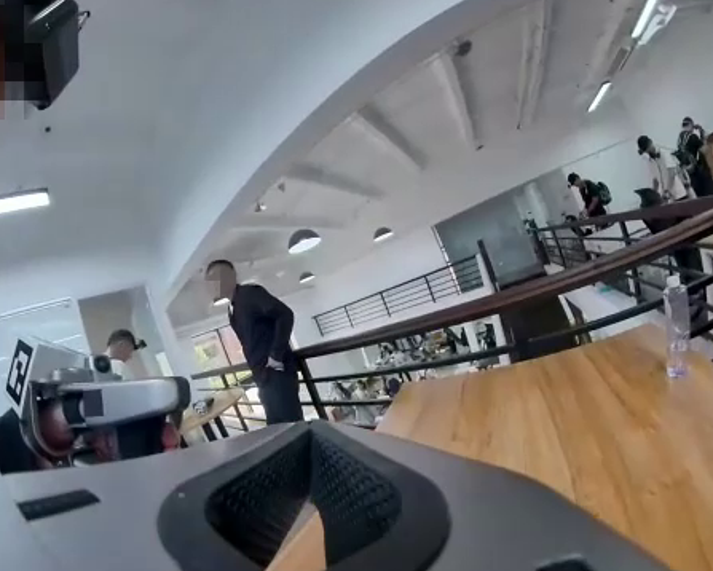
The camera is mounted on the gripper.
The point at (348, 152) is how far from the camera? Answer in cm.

370.2 cm

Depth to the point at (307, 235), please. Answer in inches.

118.4 in

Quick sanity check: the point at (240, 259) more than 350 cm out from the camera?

yes

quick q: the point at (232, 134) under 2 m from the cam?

yes

